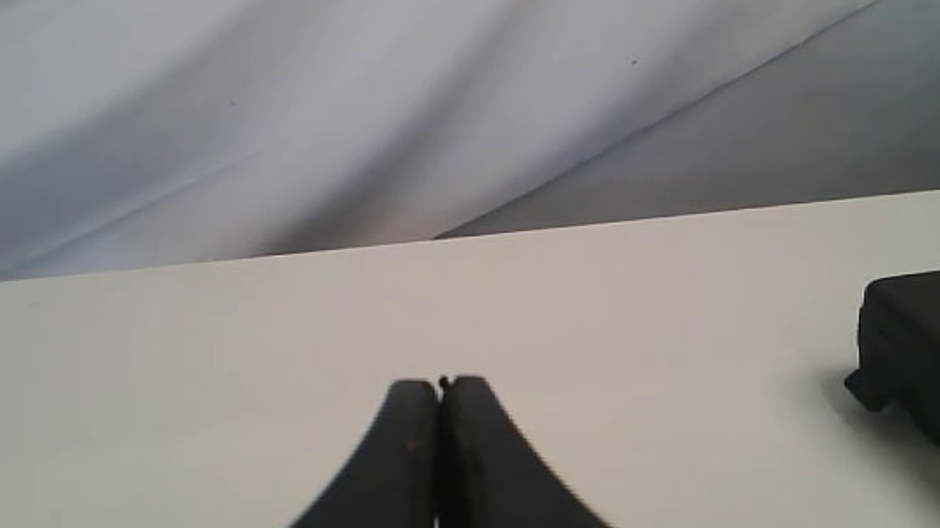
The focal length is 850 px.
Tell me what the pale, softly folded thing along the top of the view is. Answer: It looks like a draped sheet of whitish fabric.
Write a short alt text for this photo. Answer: Wrist-camera view of a gripper above a nearly empty light-coloured table.
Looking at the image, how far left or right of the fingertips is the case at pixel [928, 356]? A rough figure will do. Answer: right 23 cm
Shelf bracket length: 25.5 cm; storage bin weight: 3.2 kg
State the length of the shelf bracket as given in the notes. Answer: The shelf bracket is 25.5 cm long.
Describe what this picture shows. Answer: A dark two-fingered gripper points over a pale, mostly bare tabletop, with draped whitish fabric behind it and part of a black object at the right edge.
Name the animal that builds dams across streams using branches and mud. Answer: The beaver
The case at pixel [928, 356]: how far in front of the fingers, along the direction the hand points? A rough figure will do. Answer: 26 cm
